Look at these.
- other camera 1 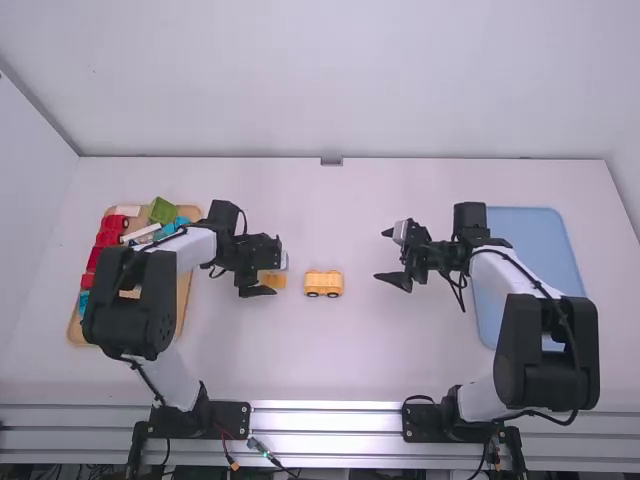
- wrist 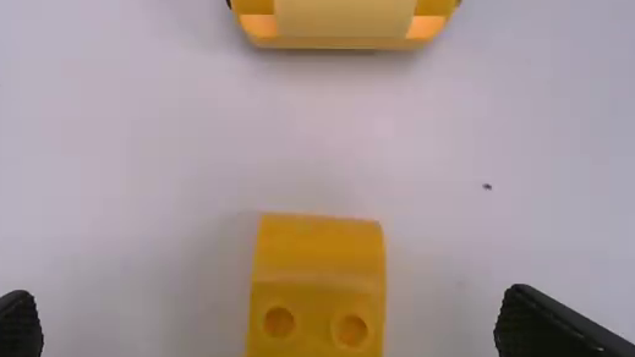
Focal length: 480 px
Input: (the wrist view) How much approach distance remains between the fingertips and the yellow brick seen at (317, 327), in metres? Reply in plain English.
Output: 0.007 metres ahead.
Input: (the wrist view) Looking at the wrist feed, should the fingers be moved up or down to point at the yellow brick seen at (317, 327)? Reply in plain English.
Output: In the picture, down.
